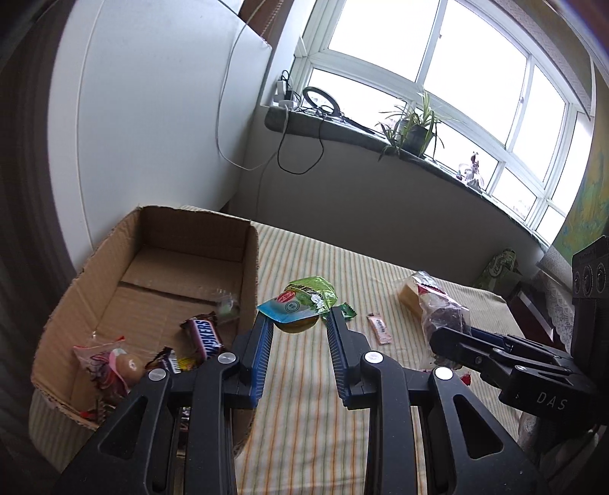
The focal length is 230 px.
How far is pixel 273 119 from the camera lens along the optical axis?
639mm

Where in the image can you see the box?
[249, 267]

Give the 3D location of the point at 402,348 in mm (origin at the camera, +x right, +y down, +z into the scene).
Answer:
(134, 125, 269)

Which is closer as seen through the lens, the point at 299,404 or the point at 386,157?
the point at 299,404

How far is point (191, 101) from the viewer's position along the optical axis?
0.299 meters

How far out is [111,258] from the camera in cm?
19.9

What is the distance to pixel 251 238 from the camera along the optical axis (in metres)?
0.285

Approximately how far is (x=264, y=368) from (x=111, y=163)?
0.884 ft

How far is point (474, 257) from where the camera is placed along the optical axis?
81.7 cm

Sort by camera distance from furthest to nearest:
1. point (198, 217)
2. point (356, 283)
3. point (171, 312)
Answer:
point (356, 283)
point (198, 217)
point (171, 312)

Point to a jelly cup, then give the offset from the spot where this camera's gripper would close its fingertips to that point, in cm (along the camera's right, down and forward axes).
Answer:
(301,307), offset (0.1, -0.9, -2.0)

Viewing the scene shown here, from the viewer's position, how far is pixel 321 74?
112.7 cm

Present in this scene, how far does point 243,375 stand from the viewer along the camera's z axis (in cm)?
7.1

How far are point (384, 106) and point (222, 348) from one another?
1.533 m

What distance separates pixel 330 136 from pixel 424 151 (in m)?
0.328

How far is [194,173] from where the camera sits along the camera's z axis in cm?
42.6

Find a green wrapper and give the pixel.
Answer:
(347, 311)

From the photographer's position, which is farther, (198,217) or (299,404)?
(198,217)

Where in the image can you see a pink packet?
(110, 364)

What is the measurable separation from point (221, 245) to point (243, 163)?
522 millimetres

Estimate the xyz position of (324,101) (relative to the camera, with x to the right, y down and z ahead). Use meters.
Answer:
(0.136, -0.854, 1.120)

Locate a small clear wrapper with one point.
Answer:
[227,305]
